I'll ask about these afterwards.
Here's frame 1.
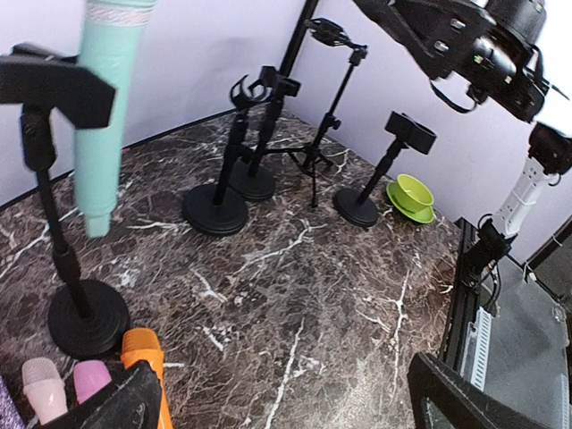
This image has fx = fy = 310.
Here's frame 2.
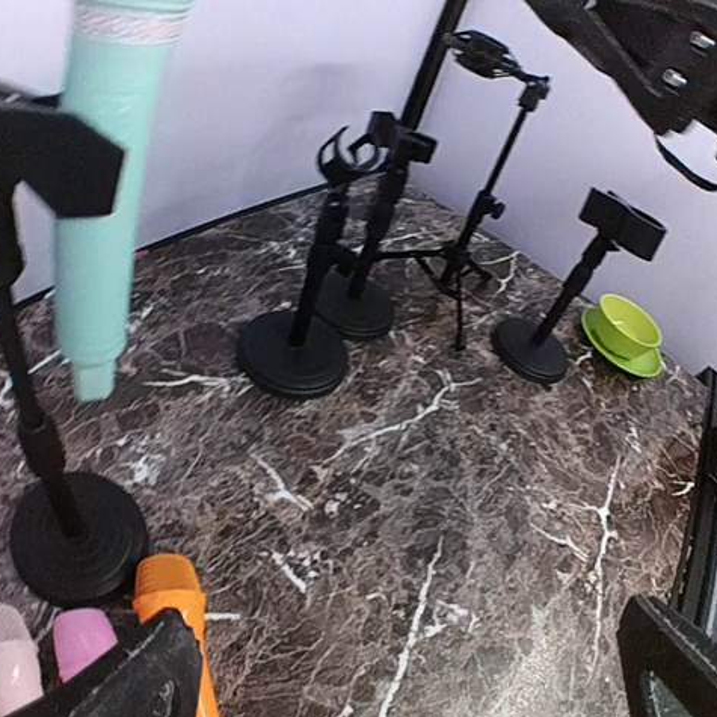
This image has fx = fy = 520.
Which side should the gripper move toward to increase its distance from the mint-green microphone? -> Right
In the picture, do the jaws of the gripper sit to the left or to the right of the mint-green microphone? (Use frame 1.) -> Right
